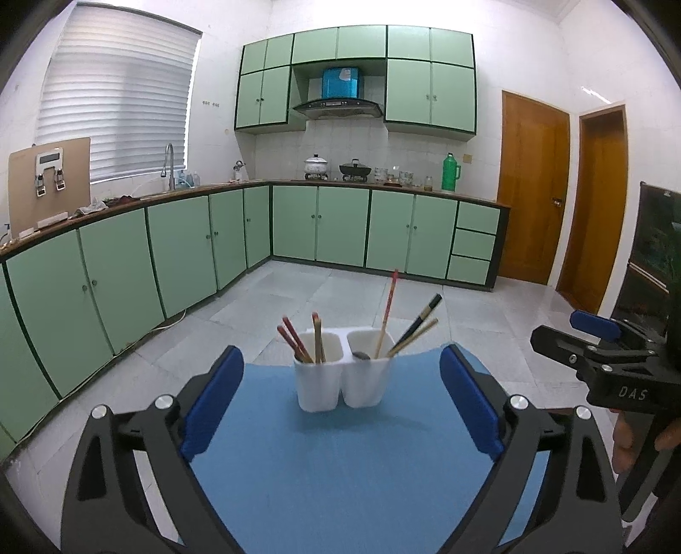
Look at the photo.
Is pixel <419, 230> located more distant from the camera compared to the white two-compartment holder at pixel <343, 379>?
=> Yes
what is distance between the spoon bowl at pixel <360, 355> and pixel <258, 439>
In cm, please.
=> 20.3 cm
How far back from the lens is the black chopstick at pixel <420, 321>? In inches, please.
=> 13.3 in
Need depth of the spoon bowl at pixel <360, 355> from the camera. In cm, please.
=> 34.7 cm
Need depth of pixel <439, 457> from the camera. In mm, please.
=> 301 mm
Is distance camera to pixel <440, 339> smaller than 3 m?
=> Yes
